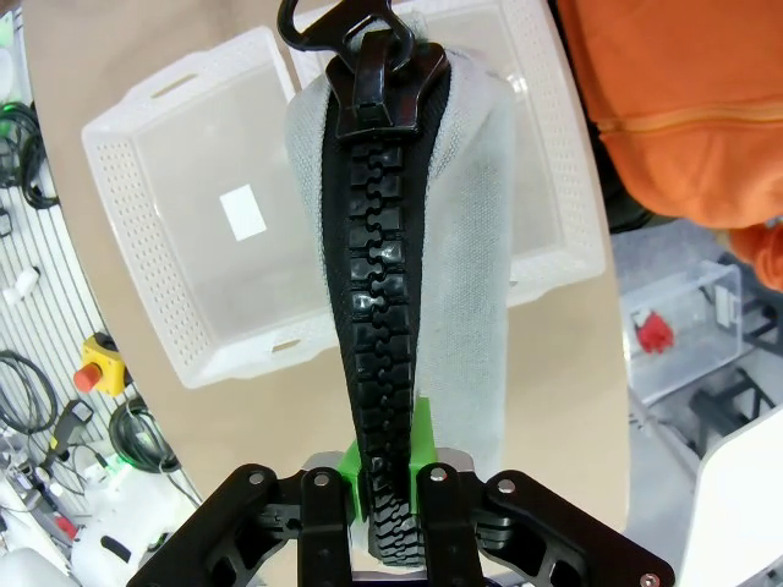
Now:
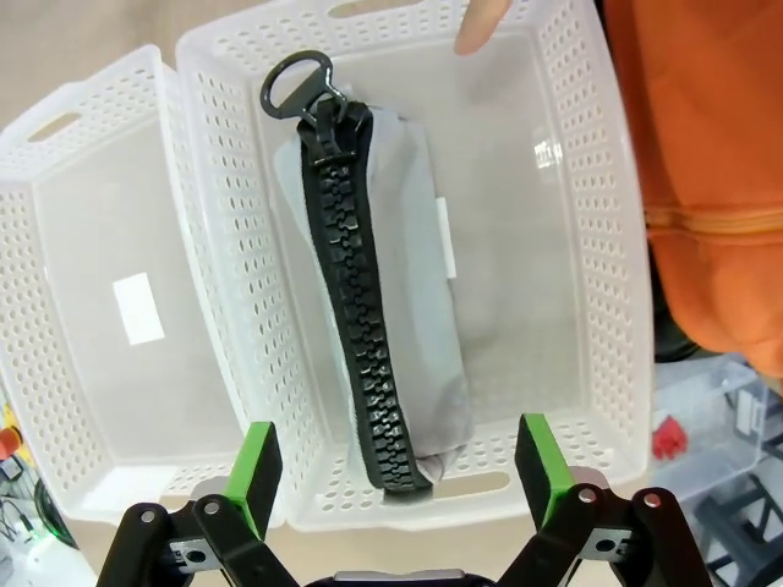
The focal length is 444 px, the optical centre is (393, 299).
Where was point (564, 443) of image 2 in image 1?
[551, 262]
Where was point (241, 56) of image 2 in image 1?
hidden
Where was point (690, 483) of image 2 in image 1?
[680, 376]
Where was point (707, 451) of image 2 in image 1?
[693, 345]
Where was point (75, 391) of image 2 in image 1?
[184, 291]
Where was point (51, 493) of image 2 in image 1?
[177, 369]
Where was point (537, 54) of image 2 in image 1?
[504, 19]
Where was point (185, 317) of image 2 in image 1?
[282, 211]
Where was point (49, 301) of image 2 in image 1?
[158, 222]
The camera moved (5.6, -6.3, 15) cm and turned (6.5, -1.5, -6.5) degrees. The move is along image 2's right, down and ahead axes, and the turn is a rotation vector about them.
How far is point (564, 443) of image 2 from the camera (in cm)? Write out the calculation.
Same point in image 1: (551, 262)
Lens distortion: too large to triangulate
Estimated depth ≈ 25.6 cm
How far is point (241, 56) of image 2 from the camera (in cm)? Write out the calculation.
Same point in image 1: hidden, so can't triangulate
Estimated depth ≈ 21.7 cm
